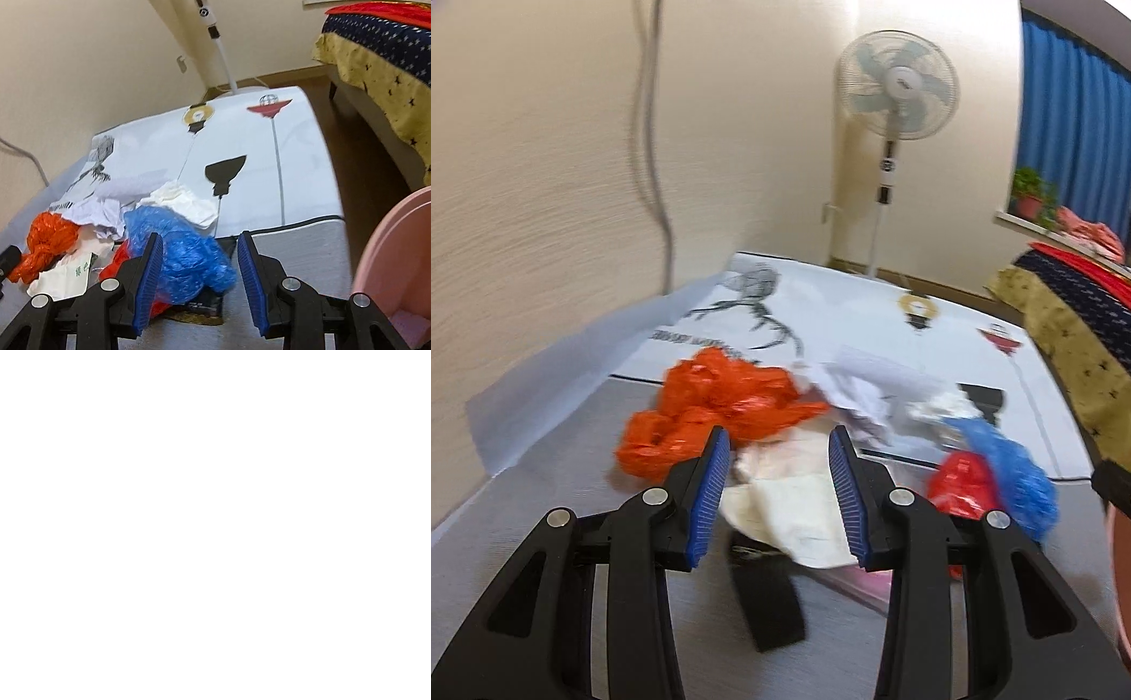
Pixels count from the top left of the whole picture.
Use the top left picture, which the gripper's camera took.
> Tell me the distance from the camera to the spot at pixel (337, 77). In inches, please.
about 32.1 inches
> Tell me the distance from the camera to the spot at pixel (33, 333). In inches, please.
about 1.8 inches
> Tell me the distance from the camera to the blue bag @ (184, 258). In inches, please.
about 6.3 inches
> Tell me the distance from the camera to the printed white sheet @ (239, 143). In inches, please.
about 13.2 inches
